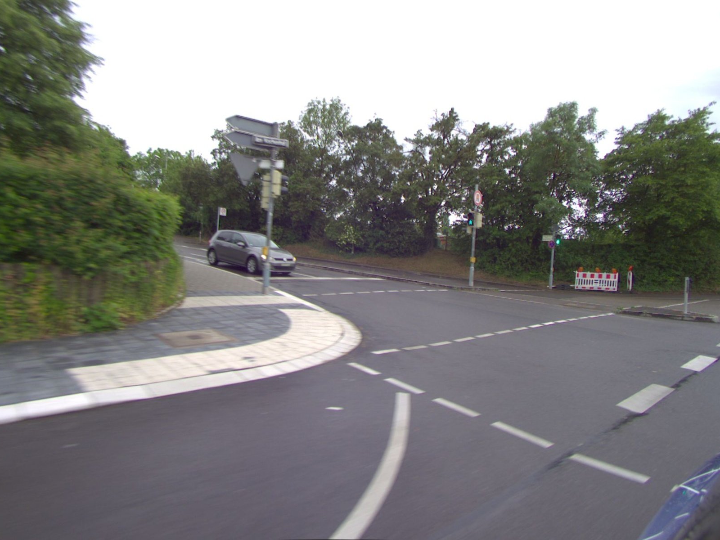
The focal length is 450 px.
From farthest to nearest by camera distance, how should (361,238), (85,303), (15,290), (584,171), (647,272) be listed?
(361,238), (647,272), (584,171), (85,303), (15,290)

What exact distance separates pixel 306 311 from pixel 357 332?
1880 millimetres

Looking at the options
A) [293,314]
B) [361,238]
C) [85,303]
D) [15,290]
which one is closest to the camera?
[15,290]

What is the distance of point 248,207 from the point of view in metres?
37.4

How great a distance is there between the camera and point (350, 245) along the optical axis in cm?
3428

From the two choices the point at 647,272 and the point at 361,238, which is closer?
the point at 647,272

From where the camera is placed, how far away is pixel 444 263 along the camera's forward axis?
1199 inches

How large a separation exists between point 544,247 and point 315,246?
16.4 meters

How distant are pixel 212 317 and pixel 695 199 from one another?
84.9 ft

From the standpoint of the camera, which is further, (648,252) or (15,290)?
(648,252)

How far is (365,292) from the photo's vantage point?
13324 millimetres

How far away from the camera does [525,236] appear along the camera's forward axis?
27359 mm

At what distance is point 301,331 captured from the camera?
719 cm

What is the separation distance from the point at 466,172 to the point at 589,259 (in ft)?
28.5

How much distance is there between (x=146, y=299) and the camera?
24.9 ft

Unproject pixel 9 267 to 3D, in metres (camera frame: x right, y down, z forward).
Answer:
(-4.83, -0.04, 5.90)

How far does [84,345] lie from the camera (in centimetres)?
567

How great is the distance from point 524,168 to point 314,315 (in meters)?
23.1

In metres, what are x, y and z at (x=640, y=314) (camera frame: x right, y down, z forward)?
(8.06, 1.22, 13.37)

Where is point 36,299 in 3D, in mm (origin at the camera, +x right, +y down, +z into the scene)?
(-4491, 395, 5959)

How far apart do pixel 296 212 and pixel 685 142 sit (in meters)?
24.7

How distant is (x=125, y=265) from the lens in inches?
284
